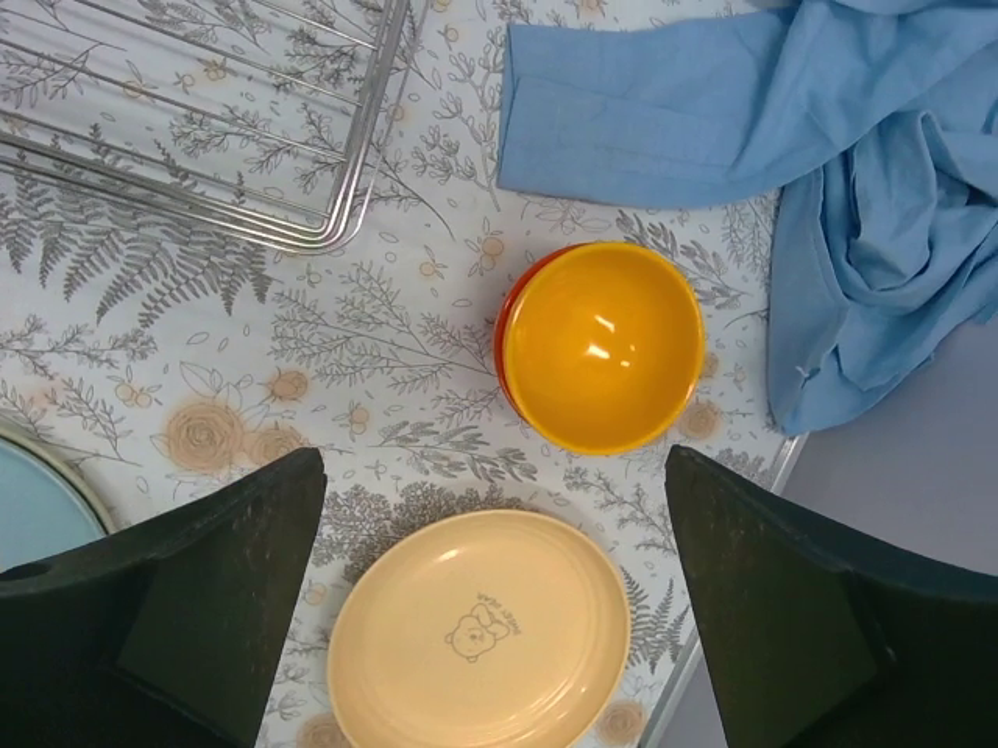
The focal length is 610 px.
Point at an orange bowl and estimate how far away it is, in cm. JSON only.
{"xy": [604, 326], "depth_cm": 35.7}
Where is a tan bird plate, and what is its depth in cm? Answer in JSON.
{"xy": [484, 635], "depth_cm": 41.5}
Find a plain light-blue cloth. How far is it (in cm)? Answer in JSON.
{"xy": [858, 105], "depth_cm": 37.2}
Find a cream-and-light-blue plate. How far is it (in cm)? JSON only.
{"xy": [53, 515], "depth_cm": 32.4}
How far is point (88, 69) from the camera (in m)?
0.308
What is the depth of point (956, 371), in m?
0.410
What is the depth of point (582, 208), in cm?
38.4
